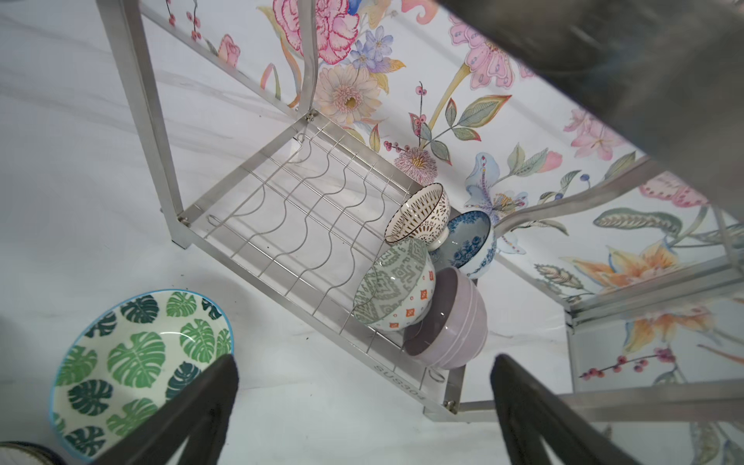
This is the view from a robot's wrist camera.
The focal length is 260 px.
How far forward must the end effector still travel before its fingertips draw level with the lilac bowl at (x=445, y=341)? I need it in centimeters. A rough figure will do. 12 cm
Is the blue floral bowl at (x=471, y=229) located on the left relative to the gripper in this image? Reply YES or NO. NO
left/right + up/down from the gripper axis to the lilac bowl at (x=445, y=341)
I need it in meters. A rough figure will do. right 0.09 m / down 0.13 m
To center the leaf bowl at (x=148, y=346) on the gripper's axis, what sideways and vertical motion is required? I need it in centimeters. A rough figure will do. left 21 cm / down 14 cm
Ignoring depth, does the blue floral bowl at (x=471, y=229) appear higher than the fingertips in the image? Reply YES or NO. YES
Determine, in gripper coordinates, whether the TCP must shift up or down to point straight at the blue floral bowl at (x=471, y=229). down
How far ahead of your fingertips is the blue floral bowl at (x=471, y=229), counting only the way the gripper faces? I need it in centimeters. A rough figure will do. 31 cm
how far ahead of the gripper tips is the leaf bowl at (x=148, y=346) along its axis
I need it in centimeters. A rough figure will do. 12 cm
